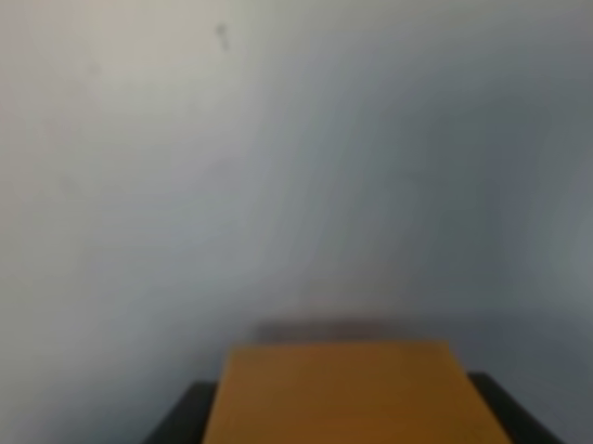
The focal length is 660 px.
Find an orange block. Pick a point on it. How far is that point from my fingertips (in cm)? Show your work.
Where the fingertips would meet: at (325, 409), depth: about 12.0 cm
Orange block: at (359, 422), depth: about 10.4 cm
Ahead = object depth - fingertip depth = 10.4 - 12.0 = -1.6 cm
Right of the fingertips: about 0.5 cm
Down from the fingertips: about -0.2 cm
Straight-line distance = sqrt(ahead^2 + right^2 + down^2) = sqrt((-1.6)^2 + 0.5^2 + (-0.2)^2) = 1.7 cm
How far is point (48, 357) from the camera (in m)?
0.14
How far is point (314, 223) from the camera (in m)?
0.14
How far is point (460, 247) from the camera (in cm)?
14.1
